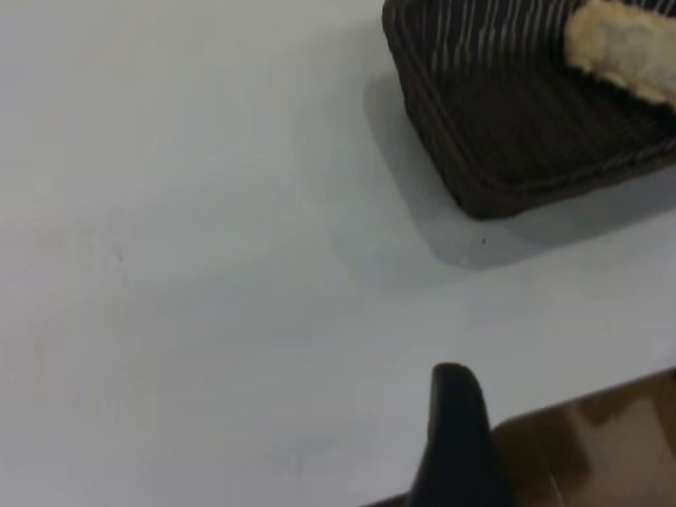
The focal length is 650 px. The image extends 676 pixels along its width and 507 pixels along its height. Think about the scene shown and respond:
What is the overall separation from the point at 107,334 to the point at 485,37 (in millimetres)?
384

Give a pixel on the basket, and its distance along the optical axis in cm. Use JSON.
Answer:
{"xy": [499, 137], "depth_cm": 54.2}

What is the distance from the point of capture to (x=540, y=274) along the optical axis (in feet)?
1.632

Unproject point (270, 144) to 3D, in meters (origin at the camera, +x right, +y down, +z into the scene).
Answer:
(-0.056, -0.091, 0.550)

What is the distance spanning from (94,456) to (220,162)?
0.243m

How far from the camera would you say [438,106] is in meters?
0.450

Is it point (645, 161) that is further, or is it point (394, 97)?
point (394, 97)

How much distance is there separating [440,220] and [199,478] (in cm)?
26.0

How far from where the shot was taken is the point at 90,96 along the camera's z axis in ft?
1.874

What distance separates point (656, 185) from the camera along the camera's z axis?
0.532 meters

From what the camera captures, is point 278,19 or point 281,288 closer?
point 281,288

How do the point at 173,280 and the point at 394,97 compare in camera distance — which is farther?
the point at 394,97

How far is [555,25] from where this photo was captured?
0.564m

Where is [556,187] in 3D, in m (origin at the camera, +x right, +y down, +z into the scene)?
(0.142, -0.043, 0.425)

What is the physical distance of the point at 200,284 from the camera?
494 millimetres

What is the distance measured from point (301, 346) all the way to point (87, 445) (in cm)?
15.7

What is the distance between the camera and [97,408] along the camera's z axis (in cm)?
45.3

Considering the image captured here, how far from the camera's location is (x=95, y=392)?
45.8 cm
